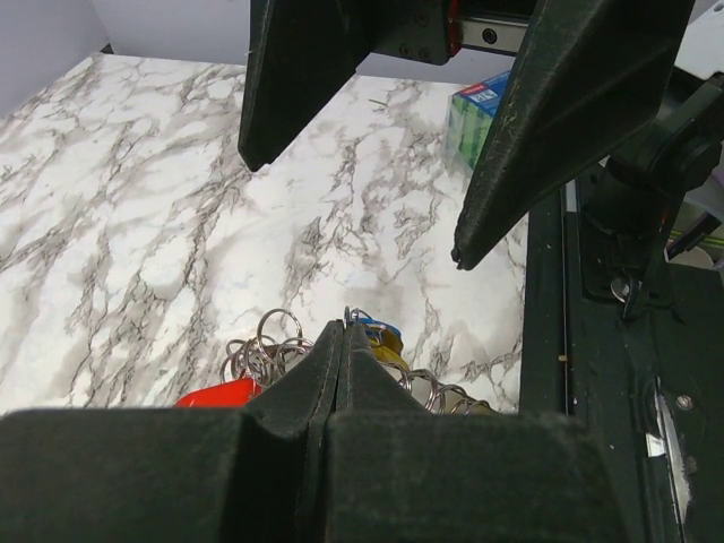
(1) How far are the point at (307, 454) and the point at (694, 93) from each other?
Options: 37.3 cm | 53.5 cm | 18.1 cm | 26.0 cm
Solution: 37.3 cm
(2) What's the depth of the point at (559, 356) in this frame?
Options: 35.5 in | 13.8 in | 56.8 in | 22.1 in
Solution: 13.8 in
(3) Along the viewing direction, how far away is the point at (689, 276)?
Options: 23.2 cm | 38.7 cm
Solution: 38.7 cm
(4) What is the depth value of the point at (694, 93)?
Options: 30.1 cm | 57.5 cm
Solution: 30.1 cm
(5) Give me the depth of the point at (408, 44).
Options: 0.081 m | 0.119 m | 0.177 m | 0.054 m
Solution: 0.177 m
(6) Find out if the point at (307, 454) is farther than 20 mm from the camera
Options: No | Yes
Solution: Yes
